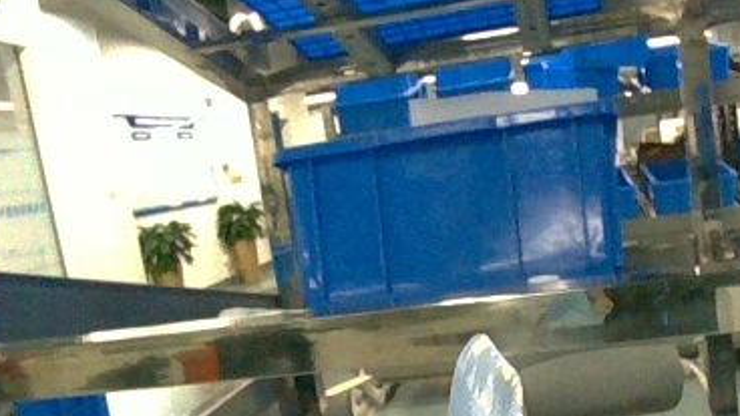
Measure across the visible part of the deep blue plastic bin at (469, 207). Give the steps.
Actual size ≈ 33.1 cm
Edges: (293, 232), (614, 188)
Size in the image = √((614 − 293)² + (232 − 188)²) = 324 px
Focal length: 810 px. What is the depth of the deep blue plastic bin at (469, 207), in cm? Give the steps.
Depth = focal length × actual size / size in the image = 810 × 33.1 / 324 = 82.8 cm
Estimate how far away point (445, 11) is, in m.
0.988
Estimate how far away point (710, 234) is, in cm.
119.8
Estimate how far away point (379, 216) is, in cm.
83.5
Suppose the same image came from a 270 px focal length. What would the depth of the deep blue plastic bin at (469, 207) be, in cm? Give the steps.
Depth = focal length × actual size / size in the image = 270 × 33.1 / 324 = 27.6 cm
